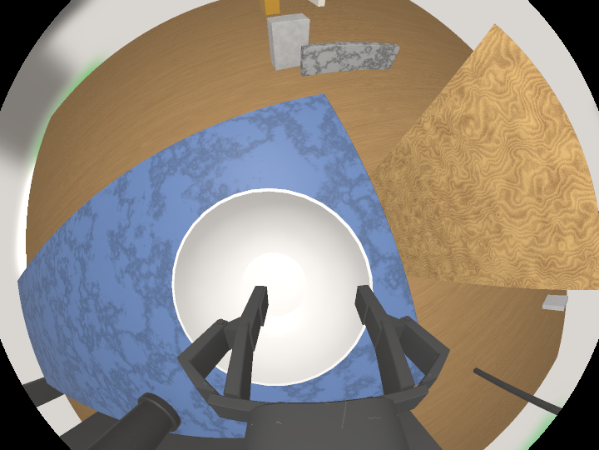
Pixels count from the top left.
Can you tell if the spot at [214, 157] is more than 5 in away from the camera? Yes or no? Yes
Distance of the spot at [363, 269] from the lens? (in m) About 0.177 m.
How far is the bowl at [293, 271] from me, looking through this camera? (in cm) The depth is 23.3 cm.
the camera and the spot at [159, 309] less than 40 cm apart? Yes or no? Yes
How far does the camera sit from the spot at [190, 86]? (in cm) Its depth is about 125.9 cm.
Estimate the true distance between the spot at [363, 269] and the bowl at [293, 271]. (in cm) 8.8 cm
